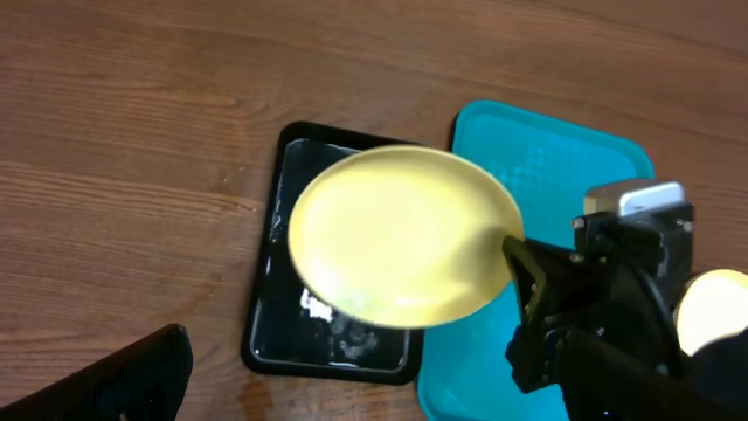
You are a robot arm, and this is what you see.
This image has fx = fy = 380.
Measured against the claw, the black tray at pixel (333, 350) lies left.
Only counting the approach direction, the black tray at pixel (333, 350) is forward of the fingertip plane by 23.7 cm.
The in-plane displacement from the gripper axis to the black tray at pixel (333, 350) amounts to 4.6 cm to the left and 24.8 cm down.
